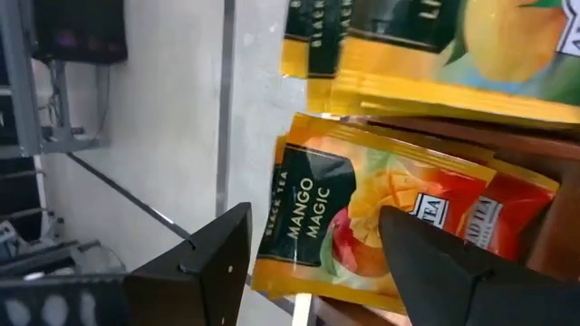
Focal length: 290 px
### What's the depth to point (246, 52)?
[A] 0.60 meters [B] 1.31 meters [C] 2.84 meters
B

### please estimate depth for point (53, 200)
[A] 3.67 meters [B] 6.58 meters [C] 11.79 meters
A

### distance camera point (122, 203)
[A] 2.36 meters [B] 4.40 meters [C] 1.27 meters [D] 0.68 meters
A

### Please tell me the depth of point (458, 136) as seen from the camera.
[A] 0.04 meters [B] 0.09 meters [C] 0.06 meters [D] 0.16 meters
B

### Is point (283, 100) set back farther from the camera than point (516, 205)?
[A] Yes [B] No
A

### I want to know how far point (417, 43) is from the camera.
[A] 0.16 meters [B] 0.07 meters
B

